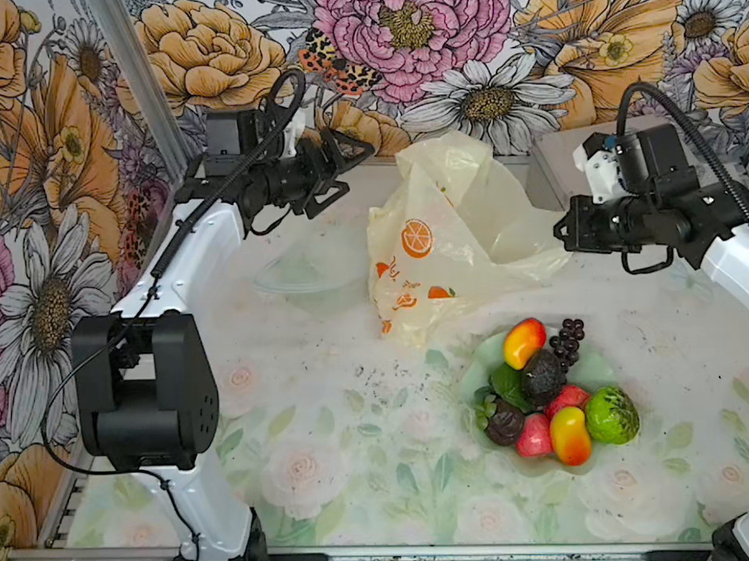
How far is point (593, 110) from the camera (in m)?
1.201
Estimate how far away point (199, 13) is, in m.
1.033
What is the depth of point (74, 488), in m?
0.849
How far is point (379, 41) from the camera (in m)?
1.074
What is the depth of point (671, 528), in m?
0.804
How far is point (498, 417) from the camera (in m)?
0.809
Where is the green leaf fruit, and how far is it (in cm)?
(507, 382), 86.4 cm
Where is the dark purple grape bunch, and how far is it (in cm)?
(565, 344), 90.5 cm
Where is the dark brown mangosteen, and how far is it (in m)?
(505, 426), 0.808 m
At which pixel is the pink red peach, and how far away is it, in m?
(534, 440), 0.814 m
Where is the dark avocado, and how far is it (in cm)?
(545, 373), 83.0 cm
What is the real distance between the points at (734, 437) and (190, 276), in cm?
78.3
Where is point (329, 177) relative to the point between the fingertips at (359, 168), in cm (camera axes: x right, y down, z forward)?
-2.4, 2.0, -9.6
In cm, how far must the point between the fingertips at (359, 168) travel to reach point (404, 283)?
18.3
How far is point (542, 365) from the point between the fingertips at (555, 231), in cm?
18.9
